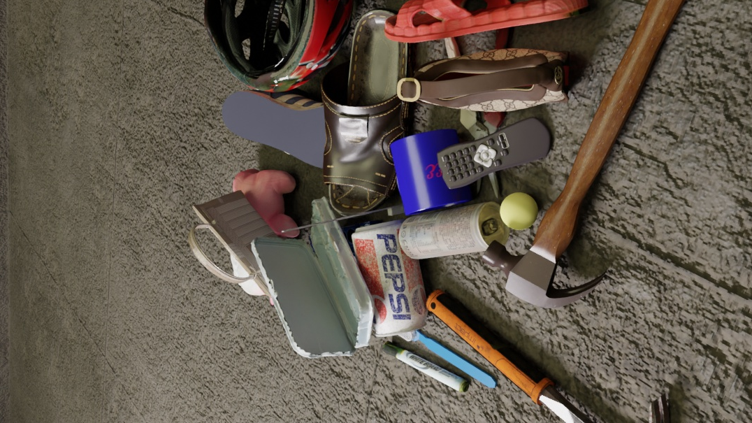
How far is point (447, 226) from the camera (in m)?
0.721
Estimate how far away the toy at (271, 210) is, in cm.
102.7
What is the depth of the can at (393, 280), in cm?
81.3
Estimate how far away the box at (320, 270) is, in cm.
81.9
